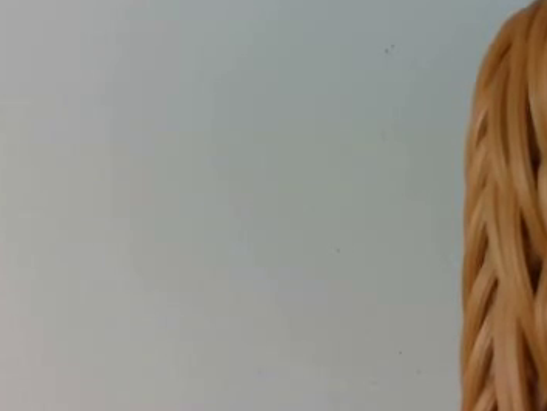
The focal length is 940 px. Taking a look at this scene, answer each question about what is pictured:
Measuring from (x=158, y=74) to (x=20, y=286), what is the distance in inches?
3.58

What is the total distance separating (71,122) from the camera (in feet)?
1.14

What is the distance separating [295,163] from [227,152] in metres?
0.03

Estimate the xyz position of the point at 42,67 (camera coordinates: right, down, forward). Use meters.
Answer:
(-0.083, -0.050, 0.349)

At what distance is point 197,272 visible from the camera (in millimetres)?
348

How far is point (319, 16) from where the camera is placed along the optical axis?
14.74 inches

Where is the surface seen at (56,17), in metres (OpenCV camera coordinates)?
(-0.079, -0.069, 0.354)

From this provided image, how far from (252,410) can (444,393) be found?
74 millimetres

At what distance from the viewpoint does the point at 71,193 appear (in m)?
0.34

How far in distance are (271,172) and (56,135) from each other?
0.08 m

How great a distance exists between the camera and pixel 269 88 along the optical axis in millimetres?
365

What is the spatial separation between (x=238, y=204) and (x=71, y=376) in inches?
3.31

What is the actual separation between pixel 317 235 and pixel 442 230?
0.167ft

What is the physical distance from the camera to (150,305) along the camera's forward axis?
13.49 inches

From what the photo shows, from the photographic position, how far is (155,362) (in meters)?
0.34

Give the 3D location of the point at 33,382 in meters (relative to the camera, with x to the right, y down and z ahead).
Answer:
(-0.081, 0.060, 0.331)

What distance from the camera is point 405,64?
0.38m

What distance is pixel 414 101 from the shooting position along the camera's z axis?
1.234 feet
